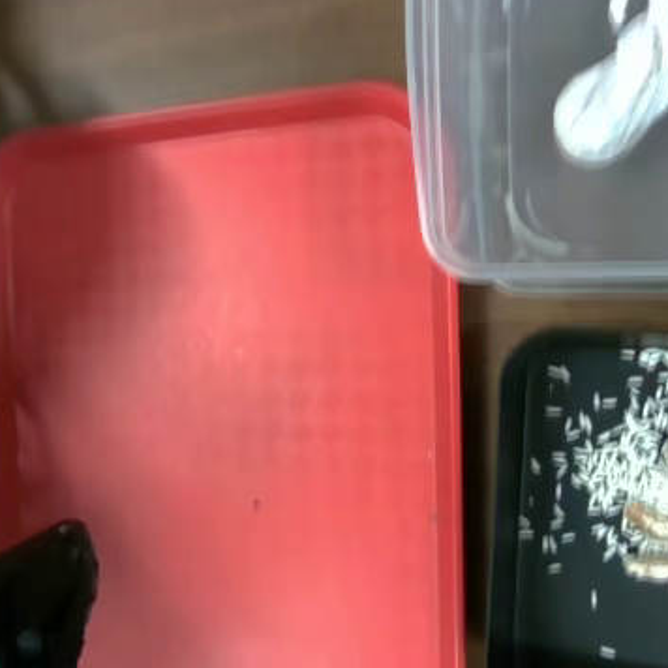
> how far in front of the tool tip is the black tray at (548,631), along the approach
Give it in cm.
approximately 13.6 cm
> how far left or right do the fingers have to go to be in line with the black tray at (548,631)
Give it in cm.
7.8 cm right
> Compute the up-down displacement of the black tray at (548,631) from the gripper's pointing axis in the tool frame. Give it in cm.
18.5 cm down
